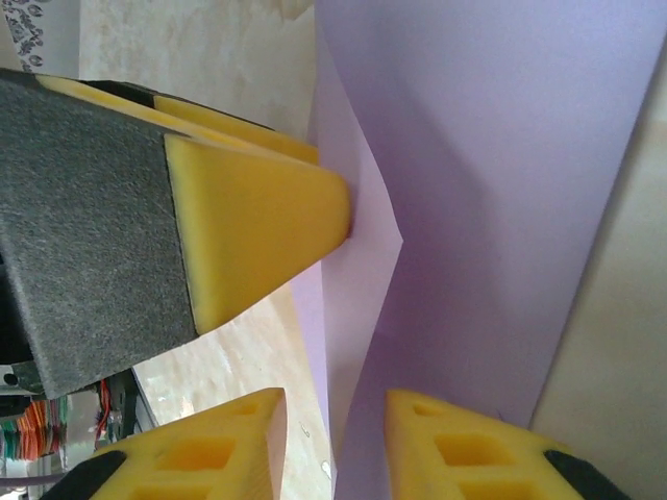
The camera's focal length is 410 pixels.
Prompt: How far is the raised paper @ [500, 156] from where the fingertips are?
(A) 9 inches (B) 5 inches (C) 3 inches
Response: C

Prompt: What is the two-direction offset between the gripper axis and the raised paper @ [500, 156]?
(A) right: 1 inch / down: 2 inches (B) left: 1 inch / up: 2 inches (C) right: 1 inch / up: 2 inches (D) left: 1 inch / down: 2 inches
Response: C

